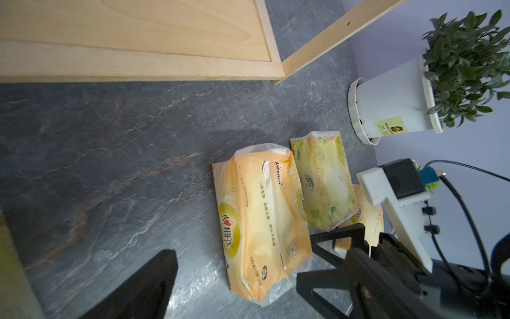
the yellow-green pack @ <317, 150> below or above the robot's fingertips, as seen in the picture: Above
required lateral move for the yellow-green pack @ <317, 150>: Right
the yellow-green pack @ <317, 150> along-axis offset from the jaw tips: 6.3 inches
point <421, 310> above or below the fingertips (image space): Below
